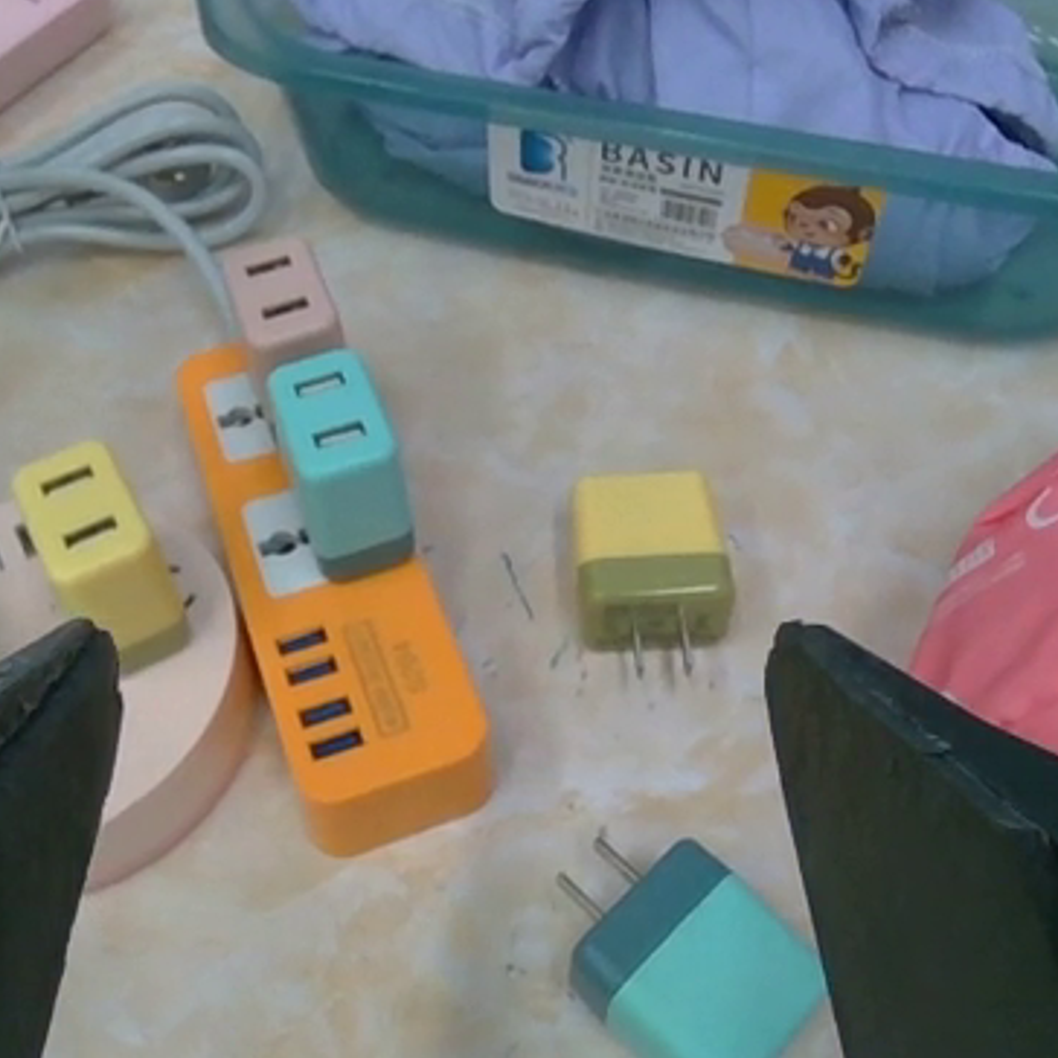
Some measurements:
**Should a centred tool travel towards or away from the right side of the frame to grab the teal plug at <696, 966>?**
towards

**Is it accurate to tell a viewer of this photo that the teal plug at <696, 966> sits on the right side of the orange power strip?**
yes

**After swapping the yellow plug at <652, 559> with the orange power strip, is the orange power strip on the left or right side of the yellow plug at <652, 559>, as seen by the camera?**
right

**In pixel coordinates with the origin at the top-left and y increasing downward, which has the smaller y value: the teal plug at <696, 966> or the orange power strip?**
the orange power strip

